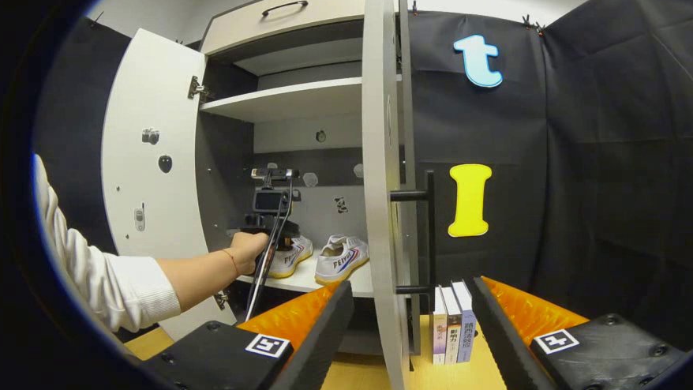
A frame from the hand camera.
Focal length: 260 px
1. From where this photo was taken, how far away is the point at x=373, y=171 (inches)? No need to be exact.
around 7 in
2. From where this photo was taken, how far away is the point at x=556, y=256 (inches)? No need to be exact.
around 29 in
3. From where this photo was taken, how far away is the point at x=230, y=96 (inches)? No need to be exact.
around 25 in
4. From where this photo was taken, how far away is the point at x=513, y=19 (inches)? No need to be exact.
around 29 in
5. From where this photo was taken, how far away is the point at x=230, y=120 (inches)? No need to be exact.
around 26 in
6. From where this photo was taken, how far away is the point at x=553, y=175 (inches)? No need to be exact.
around 30 in
